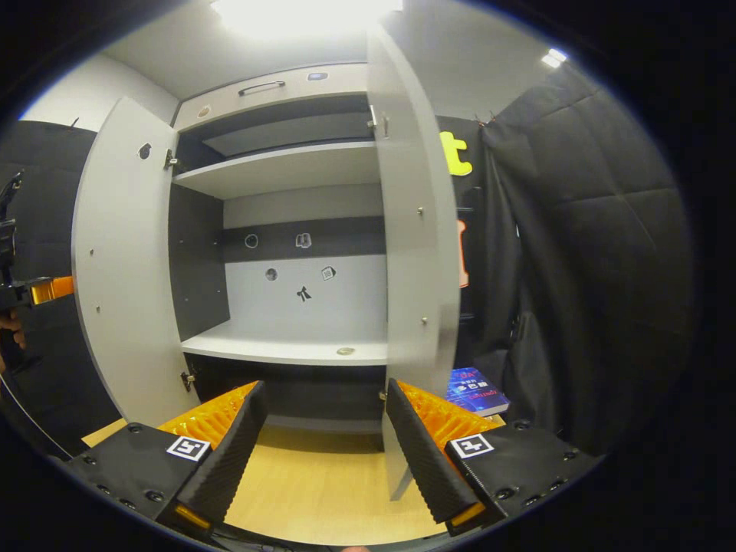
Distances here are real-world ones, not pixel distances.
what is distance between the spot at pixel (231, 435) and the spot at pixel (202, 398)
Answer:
~63.8 centimetres
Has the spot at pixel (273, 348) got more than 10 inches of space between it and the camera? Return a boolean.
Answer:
True
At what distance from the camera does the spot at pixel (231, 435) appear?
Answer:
~7.2 centimetres
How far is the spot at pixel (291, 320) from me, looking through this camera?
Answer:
~75.3 centimetres
